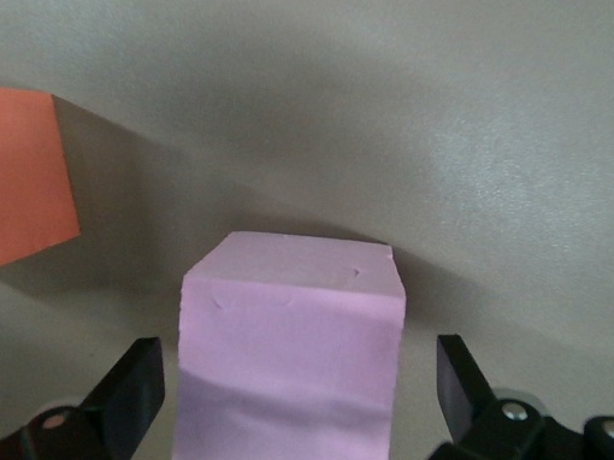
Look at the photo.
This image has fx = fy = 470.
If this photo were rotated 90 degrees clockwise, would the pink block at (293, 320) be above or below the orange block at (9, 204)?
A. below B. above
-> A. below
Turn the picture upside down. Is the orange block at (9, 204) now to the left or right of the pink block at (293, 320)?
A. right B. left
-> A. right
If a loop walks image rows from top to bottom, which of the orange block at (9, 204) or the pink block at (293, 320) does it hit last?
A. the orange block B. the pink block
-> B. the pink block
